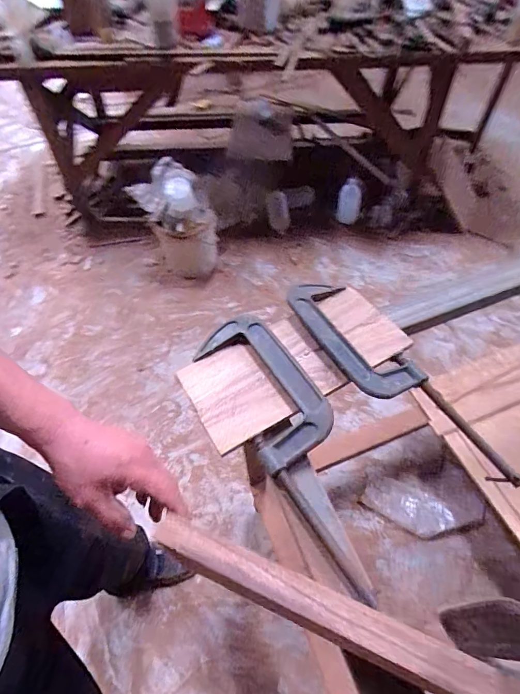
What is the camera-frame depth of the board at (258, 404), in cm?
58.5
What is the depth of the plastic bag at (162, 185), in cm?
150.8
